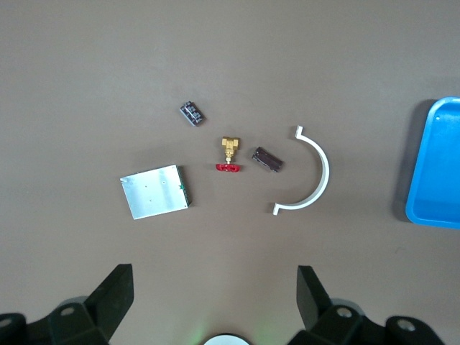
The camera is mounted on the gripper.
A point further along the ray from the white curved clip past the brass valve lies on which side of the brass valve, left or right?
left
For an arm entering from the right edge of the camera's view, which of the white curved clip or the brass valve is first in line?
the white curved clip
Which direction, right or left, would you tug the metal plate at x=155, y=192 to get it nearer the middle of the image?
right
